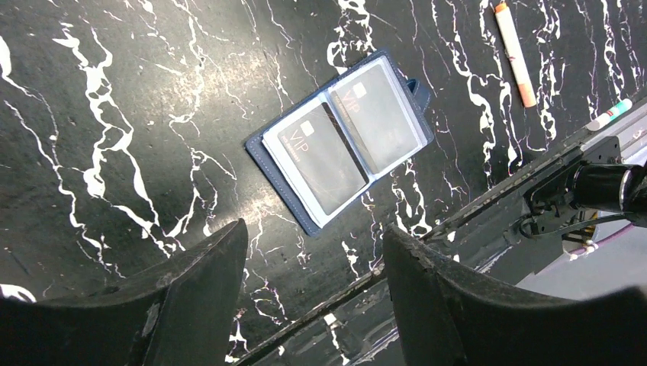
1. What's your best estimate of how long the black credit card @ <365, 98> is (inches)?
About 3.3 inches.
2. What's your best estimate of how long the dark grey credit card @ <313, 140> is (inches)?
About 3.3 inches.
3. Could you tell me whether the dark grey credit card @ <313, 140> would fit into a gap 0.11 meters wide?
Yes.
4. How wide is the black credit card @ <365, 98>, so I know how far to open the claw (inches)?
About 2.1 inches.
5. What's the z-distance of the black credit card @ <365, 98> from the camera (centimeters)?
About 29.2 centimeters.
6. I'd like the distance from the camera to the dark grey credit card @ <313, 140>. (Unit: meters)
About 0.279 meters.
